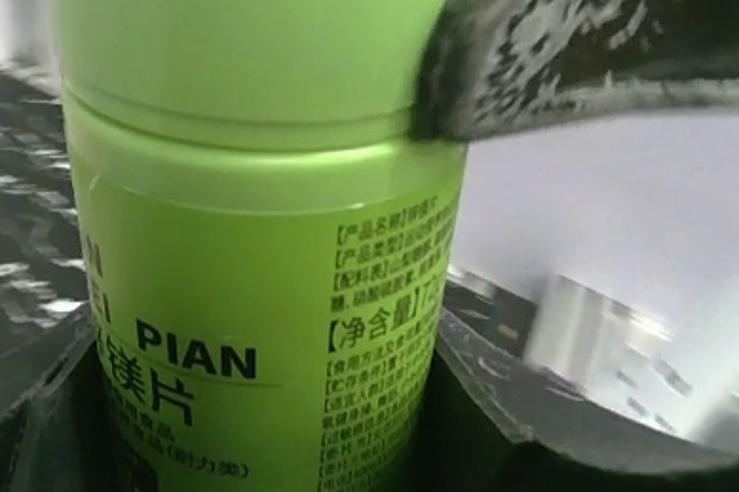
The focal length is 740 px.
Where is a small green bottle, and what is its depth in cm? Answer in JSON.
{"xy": [244, 6], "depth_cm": 6.6}
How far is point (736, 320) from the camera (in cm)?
43.8
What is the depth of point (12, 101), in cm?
89.6
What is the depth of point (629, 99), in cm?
8.3
